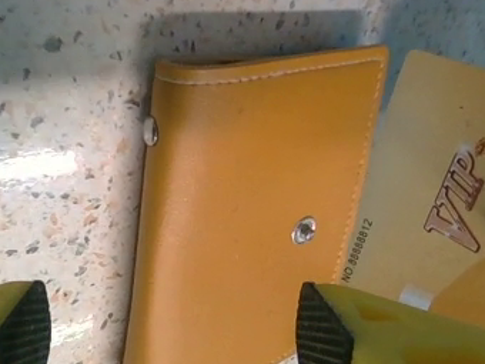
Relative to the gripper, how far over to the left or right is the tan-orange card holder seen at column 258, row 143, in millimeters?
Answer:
right by 20 mm
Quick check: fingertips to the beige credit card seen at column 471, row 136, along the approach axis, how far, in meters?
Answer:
0.067 m
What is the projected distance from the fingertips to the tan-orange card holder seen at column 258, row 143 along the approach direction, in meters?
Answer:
0.049 m
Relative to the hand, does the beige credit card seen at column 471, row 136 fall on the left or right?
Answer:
right
